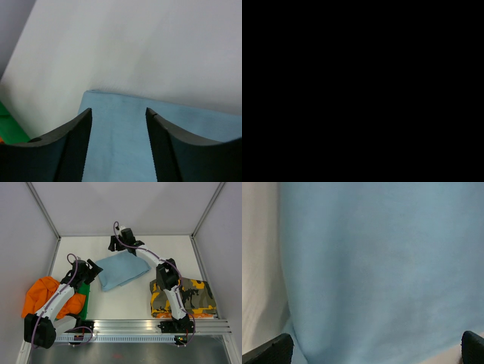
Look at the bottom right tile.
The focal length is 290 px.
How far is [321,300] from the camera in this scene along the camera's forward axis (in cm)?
24.9

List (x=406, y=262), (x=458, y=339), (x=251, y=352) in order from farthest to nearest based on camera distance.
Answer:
1. (x=458, y=339)
2. (x=406, y=262)
3. (x=251, y=352)

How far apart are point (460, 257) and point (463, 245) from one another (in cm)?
1.6

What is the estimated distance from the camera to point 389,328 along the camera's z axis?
296mm

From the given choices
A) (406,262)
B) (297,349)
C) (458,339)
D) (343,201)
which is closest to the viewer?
(297,349)

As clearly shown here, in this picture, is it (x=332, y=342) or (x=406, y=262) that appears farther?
(x=406, y=262)

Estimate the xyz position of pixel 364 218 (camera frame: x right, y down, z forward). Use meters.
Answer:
(0.001, -0.052, 0.284)

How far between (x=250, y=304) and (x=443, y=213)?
0.238 meters

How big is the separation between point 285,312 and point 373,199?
0.137 meters

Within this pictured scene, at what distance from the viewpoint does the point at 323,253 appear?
0.836ft

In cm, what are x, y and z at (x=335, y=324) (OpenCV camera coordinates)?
(-2.4, 4.6, 25.5)

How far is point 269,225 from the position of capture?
240mm

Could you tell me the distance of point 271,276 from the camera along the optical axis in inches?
9.74

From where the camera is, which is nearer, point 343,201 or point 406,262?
point 343,201

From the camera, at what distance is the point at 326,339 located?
9.68 inches

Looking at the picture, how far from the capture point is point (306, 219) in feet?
0.822

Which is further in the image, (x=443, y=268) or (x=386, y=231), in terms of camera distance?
(x=443, y=268)

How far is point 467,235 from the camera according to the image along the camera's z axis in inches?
15.06

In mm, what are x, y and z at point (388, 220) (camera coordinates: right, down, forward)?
(26, -53, 302)

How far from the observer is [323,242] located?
256mm

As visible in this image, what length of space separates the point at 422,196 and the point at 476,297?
0.170m

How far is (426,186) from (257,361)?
281mm

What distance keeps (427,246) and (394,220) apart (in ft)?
0.190
